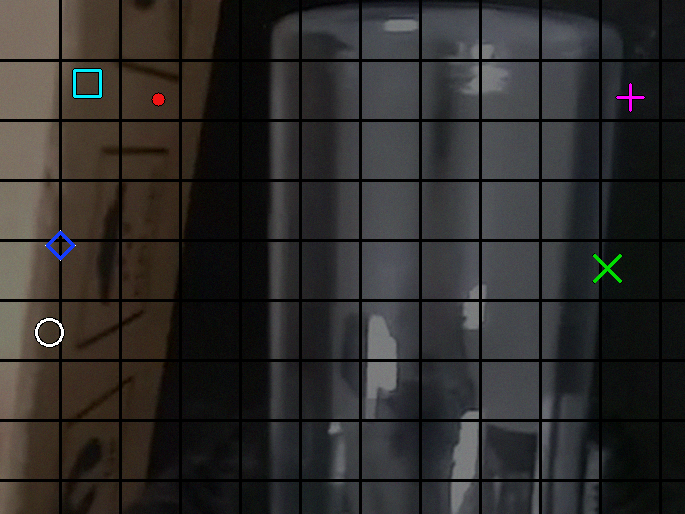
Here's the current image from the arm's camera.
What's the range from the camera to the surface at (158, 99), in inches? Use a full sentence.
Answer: The distance between the lens and the surface at (158, 99) is 4.5 inches.
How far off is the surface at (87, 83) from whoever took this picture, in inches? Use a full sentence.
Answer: The depth of the surface at (87, 83) is 3.6 inches.
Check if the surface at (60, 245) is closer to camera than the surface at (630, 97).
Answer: Yes
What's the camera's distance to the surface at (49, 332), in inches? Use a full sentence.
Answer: The surface at (49, 332) sits 3.6 inches from the camera.
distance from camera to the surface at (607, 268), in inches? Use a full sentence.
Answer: The range from the camera to the surface at (607, 268) is 5.1 inches.
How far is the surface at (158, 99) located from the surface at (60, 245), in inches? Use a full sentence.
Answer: Measured point to point, the surface at (158, 99) and the surface at (60, 245) are 1.2 inches apart.
